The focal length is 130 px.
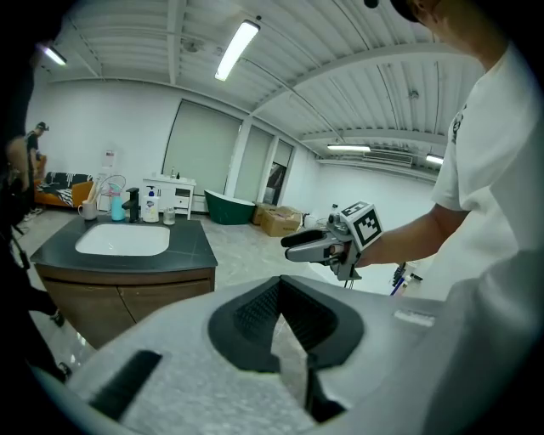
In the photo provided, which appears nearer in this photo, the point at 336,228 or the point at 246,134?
the point at 336,228

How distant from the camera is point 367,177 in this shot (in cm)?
347.8

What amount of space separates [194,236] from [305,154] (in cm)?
466.3

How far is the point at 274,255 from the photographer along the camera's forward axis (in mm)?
2149

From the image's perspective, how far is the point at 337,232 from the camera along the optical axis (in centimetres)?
23.9

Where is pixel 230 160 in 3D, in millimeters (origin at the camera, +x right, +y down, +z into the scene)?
(-1145, -1466, 3124)

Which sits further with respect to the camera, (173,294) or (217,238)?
(217,238)

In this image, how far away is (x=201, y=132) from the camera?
2482 mm

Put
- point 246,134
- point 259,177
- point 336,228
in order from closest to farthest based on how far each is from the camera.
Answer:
point 336,228 < point 246,134 < point 259,177

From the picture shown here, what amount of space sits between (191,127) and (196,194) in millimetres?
1605

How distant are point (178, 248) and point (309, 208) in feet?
16.929

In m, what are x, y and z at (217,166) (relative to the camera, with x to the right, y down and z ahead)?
(-1.449, -1.241, 2.984)

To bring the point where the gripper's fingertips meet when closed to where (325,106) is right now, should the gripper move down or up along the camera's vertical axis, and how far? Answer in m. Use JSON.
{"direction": "up", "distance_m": 2.209}

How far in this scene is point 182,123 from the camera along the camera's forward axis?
2.161m

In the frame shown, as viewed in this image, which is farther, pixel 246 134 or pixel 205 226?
pixel 246 134

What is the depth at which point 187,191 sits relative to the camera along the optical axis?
7.366ft

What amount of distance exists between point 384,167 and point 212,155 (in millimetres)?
4587

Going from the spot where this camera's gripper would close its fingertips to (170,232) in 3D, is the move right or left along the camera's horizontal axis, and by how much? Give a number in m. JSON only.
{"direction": "left", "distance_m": 0.546}

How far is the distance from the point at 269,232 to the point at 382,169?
3847mm

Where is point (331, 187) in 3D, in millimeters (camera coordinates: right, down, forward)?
(2142, -1059, 4480)

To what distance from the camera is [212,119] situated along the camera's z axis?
2509 mm

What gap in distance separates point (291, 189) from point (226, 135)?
2.683 meters

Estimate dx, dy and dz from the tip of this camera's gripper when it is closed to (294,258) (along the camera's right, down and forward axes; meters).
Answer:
(0.030, 0.027, 0.120)

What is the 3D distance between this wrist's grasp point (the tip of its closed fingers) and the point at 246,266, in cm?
171.4

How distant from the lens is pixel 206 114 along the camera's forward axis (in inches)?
93.31

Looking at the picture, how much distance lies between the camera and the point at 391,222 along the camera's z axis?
2.901 meters

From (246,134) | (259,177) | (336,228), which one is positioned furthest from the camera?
(259,177)
